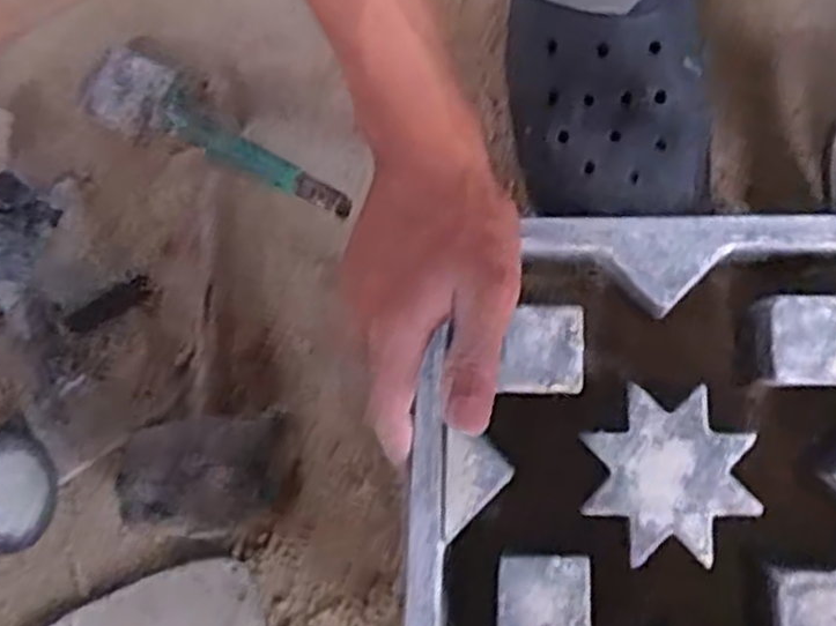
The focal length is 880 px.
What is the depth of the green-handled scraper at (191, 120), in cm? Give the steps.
Edge pixels: (85, 82), (353, 203)
Physical span ≈ 18.8 cm
Span in pixels = √((353 - 85)² + (203 - 82)²) = 294 px
Distance from the camera = focal length × physical span / span in pixels = 880 × 18.8 / 294 = 56.3 cm
